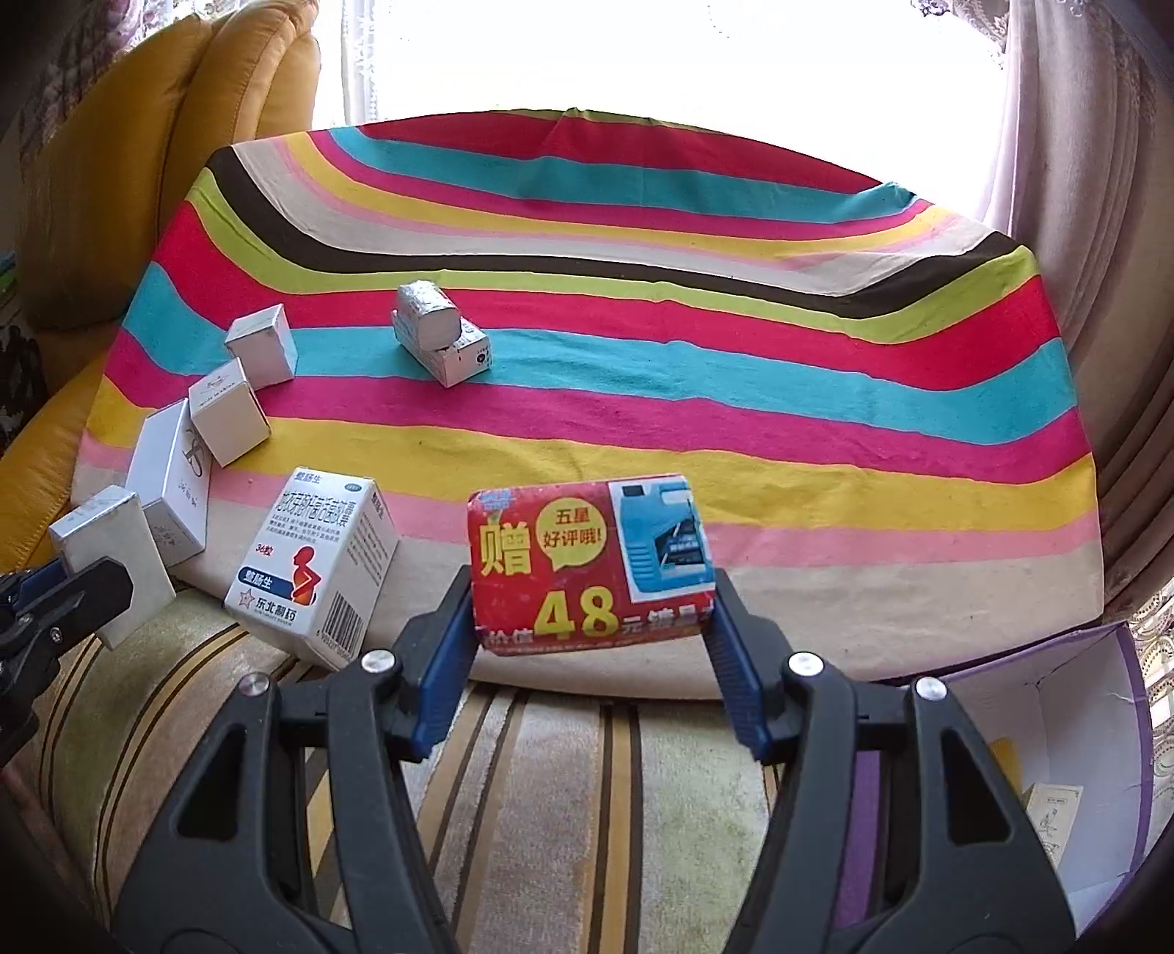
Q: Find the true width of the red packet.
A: 2.2 inches
